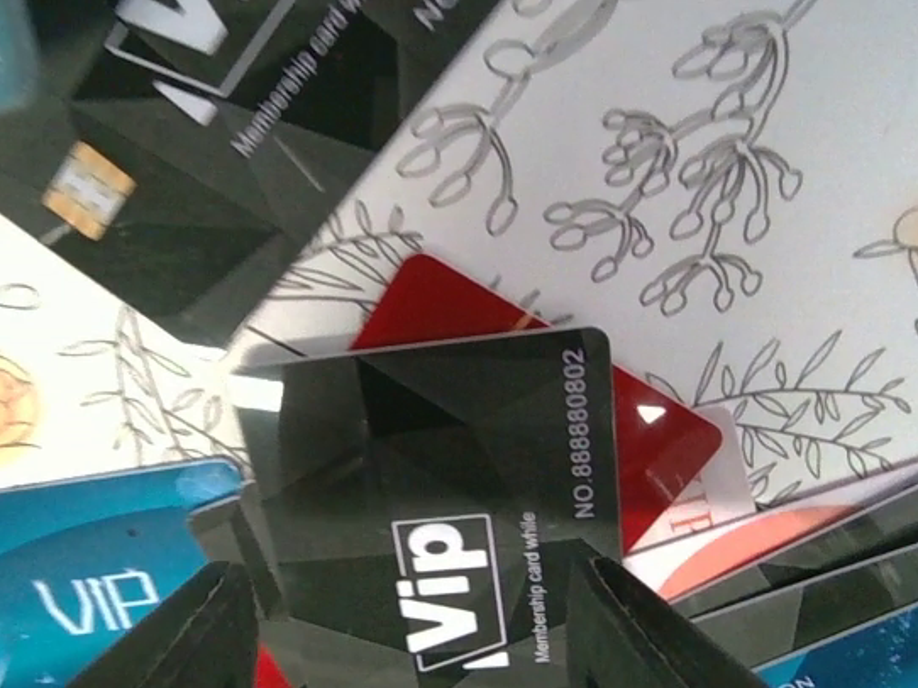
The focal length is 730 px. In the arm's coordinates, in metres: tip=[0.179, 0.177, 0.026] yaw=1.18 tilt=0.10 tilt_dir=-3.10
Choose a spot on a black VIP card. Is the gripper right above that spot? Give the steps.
Black VIP card: pixel (431, 473)
Where the gripper would land: (427, 523)
Offset right in the picture ≈ 0.000 m
Offset up in the picture ≈ 0.009 m
Picture right, in the arm's axes = (cos(yaw), sin(yaw)) = (cos(1.18), sin(1.18)) = (0.381, 0.925)
Picture up, in the arm's axes = (-sin(yaw), cos(yaw)) = (-0.925, 0.381)
Move = offset right * picture right + offset up * picture up = 0.000 * (0.381, 0.925) + 0.009 * (-0.925, 0.381) = (-0.008, 0.003) m
Target = tip + move = (0.179, 0.177) + (-0.008, 0.003) = (0.171, 0.180) m
Length of the move = sqrt((-0.008)^2 + 0.003^2) = 0.009 m
Lined up (within 0.02 m)? 0.009 < 0.02, so yes
